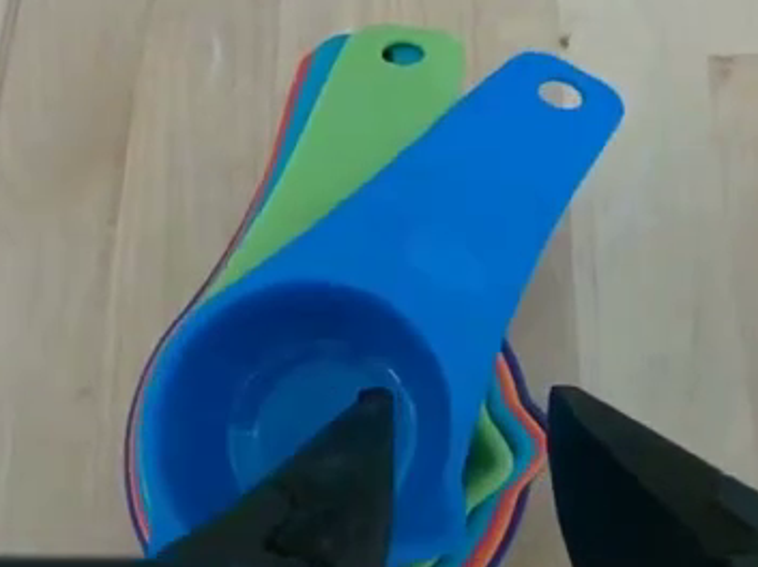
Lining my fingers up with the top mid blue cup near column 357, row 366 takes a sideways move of 0.019m left.
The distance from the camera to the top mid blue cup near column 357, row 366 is 0.133m.
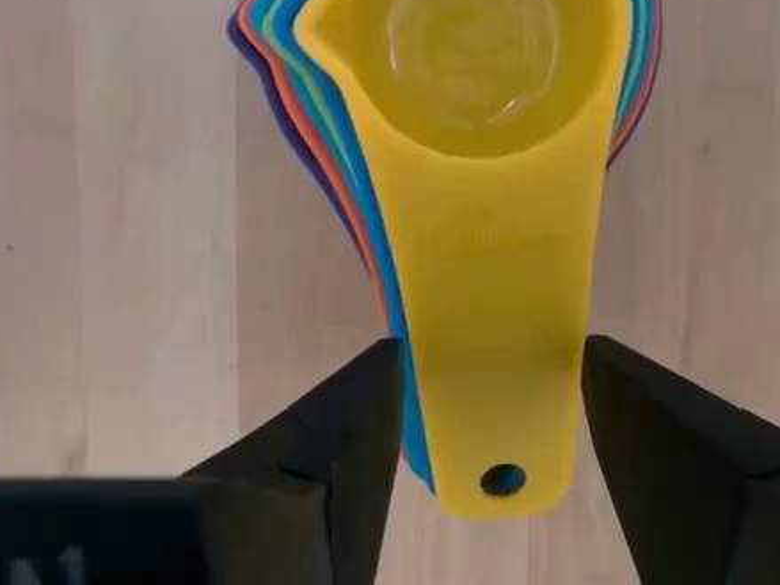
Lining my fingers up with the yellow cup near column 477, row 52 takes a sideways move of 0.004m left.
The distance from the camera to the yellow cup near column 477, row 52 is 0.102m.
